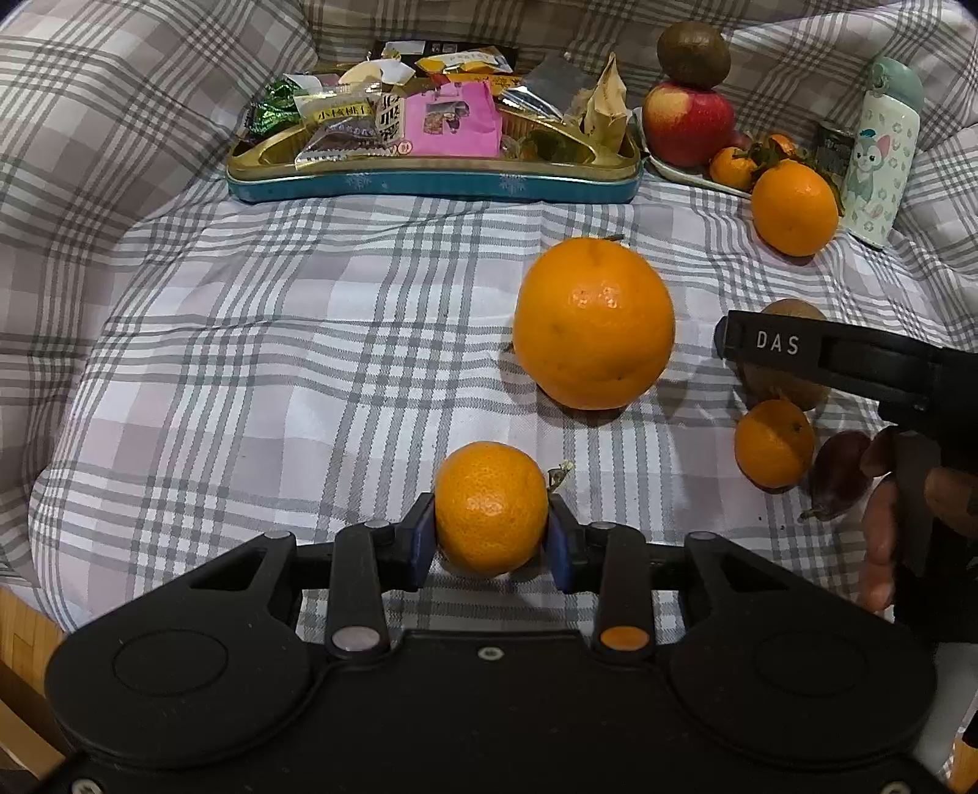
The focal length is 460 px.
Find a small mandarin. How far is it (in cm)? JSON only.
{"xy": [491, 507], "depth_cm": 12.4}
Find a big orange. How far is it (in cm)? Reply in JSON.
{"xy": [593, 322], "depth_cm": 15.5}
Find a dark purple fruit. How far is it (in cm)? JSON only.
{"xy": [841, 468], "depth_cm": 16.2}
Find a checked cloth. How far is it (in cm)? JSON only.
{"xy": [244, 342], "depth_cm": 20.5}
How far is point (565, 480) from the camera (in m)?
0.18
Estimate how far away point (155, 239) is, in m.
0.25
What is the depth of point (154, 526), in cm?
15.6
